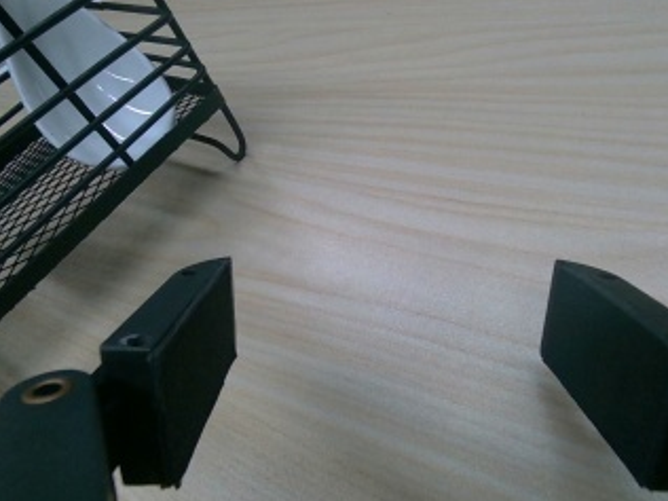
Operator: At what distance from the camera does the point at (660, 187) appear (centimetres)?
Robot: I'd estimate 13 centimetres.
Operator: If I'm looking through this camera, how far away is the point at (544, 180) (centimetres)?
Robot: Estimated at 14 centimetres.
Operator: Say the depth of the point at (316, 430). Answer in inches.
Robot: Approximately 5 inches.
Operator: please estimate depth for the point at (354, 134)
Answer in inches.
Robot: The point at (354, 134) sits about 7 inches away.
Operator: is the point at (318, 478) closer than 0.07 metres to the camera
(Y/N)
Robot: N.
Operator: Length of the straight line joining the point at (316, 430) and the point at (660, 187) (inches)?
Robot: 5 inches or so.
